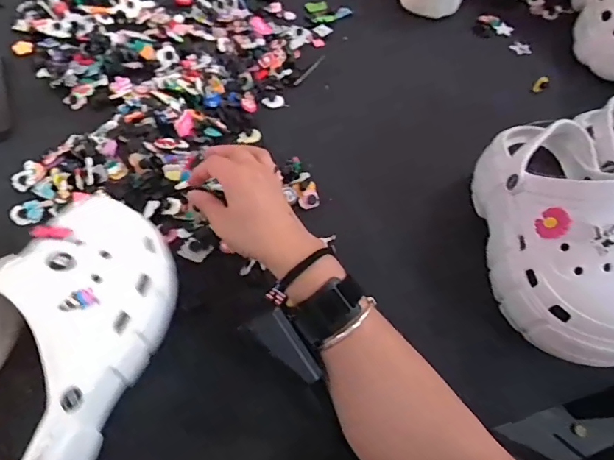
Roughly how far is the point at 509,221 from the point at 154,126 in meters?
0.399

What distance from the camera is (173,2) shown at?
0.706 m

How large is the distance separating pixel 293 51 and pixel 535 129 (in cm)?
33.4

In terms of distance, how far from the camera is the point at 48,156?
523 mm

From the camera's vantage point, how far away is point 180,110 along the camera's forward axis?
1.804ft

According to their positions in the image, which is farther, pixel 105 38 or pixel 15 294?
pixel 105 38

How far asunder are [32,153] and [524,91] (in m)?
0.658

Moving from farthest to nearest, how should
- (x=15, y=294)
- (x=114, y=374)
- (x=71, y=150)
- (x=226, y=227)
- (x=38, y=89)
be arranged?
(x=38, y=89), (x=71, y=150), (x=226, y=227), (x=114, y=374), (x=15, y=294)

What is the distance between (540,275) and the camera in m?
0.421

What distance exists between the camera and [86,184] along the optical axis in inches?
19.82

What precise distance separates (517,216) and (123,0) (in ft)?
2.008

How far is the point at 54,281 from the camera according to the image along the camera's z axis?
0.320 meters

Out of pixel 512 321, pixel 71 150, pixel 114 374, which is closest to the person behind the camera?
pixel 114 374

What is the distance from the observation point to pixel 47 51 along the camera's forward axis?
62.5 centimetres

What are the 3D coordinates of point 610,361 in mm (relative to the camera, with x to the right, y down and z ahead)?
(261, 114, 413)

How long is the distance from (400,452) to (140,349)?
0.719ft

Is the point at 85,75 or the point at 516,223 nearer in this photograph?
the point at 516,223

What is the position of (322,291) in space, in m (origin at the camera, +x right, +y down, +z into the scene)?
(0.012, 0.049, 0.373)

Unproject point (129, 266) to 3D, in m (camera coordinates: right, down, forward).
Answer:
(-0.142, 0.030, 0.363)

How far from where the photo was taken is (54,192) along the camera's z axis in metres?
0.495

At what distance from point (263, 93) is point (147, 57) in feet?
0.558

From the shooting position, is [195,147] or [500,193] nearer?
[500,193]

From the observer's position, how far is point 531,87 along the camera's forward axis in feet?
2.235
